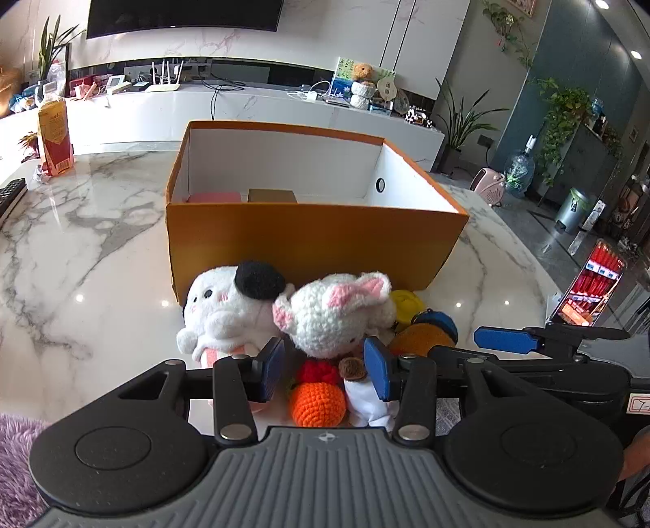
In this photo, which way must the black ear travel vertically to reach the orange crocheted ball: up or down?
A: up B: down
Answer:
B
If the gripper fingers can only open to 7 centimeters, is the black ear narrow enough to fit between them?
A: Yes B: No
Answer:
A
Down or up in the picture: which way must the orange crocheted ball go to end up at the crocheted white bunny?
A: down B: up
Answer:
B
In the image, is the orange crocheted ball down or up with respect to the orange box at (313,240)?
A: down B: up
Answer:
A
